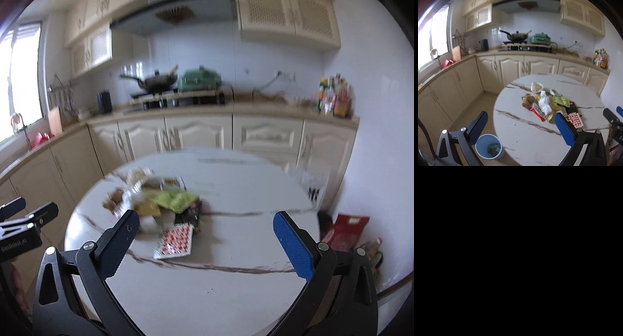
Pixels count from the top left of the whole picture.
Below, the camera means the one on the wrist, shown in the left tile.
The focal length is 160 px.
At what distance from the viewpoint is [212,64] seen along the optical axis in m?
1.18

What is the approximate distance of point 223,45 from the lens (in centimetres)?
107.4

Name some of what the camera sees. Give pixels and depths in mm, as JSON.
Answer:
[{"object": "green bag", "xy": [176, 200], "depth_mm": 321}, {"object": "checkered packet", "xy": [176, 242], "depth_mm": 235}]

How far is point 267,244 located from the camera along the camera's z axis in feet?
0.74

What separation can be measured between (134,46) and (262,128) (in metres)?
1.51

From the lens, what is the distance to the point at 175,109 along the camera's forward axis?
2.905 feet

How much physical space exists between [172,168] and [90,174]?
1200 mm

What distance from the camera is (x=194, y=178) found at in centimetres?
41.0

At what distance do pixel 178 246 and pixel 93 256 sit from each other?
19.0 cm

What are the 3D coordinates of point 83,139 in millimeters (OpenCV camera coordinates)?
(-1043, -231, 1064)

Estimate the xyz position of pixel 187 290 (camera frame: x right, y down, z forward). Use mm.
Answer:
(-24, 172, 170)

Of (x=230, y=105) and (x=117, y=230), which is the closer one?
(x=117, y=230)

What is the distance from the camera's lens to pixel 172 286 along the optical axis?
0.577 feet

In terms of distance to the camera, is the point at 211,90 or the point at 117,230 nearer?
the point at 117,230

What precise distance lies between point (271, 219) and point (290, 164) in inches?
28.72

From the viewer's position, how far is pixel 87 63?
3.460 feet

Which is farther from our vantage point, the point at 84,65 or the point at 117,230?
the point at 84,65

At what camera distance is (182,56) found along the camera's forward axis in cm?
118.7
